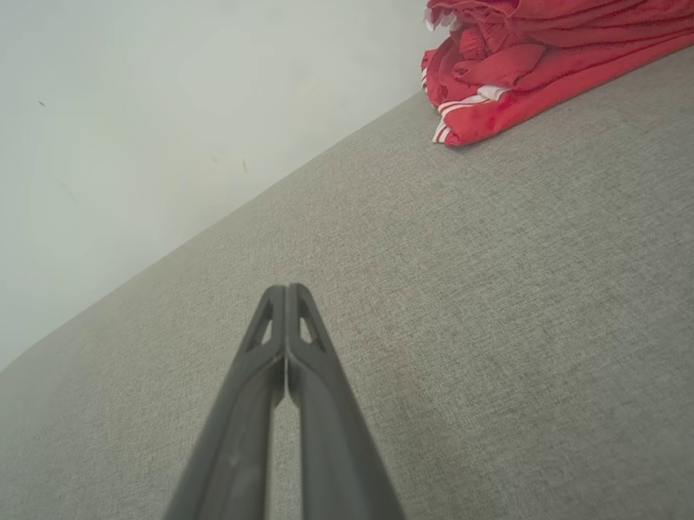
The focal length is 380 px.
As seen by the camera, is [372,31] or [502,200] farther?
[372,31]

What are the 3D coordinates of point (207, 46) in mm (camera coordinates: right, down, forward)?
(-194, -298, 520)

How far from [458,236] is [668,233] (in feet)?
0.29

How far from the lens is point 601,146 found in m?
0.23

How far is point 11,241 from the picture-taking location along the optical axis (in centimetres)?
59.7

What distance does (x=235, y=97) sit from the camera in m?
0.56

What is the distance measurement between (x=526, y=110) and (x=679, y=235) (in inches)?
5.50

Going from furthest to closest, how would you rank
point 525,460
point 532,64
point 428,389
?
point 532,64
point 428,389
point 525,460

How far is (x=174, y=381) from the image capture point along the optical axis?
235mm

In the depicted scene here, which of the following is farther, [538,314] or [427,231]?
[427,231]

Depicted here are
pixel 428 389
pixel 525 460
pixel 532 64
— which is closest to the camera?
pixel 525 460

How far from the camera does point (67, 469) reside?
0.719 ft

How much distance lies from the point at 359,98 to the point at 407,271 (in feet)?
1.47

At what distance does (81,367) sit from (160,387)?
0.13 metres

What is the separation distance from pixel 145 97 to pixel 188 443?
1.729ft

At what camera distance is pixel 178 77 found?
532 mm

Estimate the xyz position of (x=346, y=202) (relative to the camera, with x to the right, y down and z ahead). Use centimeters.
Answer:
(-0.1, -4.7, 31.3)

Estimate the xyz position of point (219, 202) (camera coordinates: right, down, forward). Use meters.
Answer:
(-0.219, -0.099, 0.635)

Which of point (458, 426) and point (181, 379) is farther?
point (181, 379)

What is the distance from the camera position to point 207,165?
60.1 cm

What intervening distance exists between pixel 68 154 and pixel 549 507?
707mm

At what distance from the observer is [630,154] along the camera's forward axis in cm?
21.3

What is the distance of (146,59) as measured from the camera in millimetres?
513
